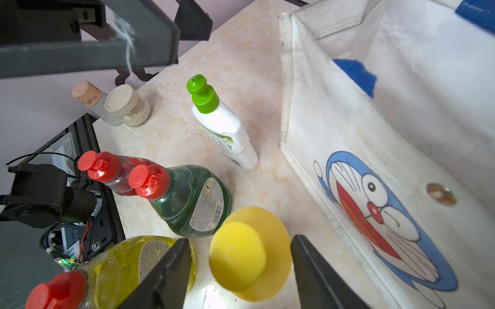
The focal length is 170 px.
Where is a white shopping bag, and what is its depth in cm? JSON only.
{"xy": [389, 67], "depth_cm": 21.8}
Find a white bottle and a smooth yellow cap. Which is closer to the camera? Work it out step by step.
White bottle: at (222, 123), depth ≈ 22.8 cm
Smooth yellow cap: at (238, 253), depth ≈ 8.1 cm
Depths: 8.1 < 22.8
Closer: smooth yellow cap
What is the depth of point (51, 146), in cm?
52.0
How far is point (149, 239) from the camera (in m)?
0.251
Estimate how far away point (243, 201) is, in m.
0.331
